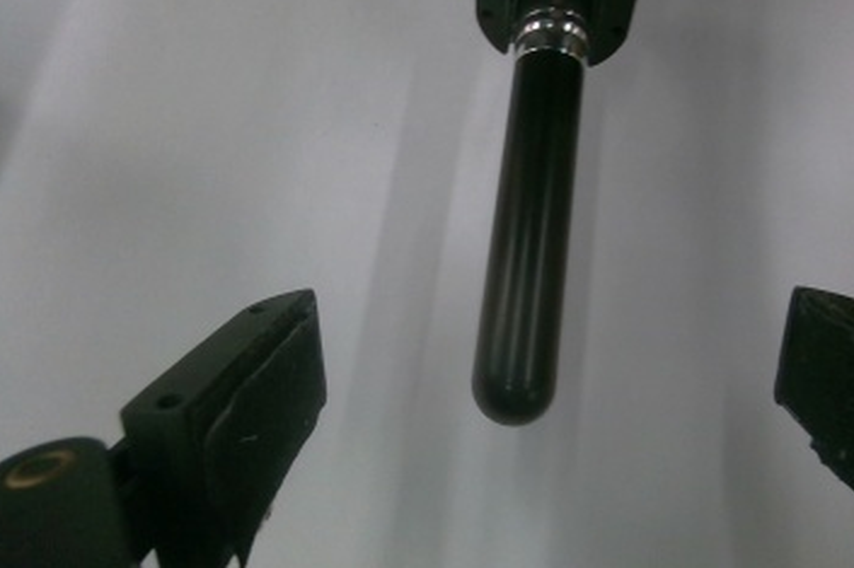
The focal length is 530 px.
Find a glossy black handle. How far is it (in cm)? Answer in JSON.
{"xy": [518, 332], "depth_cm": 9.9}
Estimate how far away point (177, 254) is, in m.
0.162
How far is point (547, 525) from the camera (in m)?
0.148
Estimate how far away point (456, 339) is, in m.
0.159
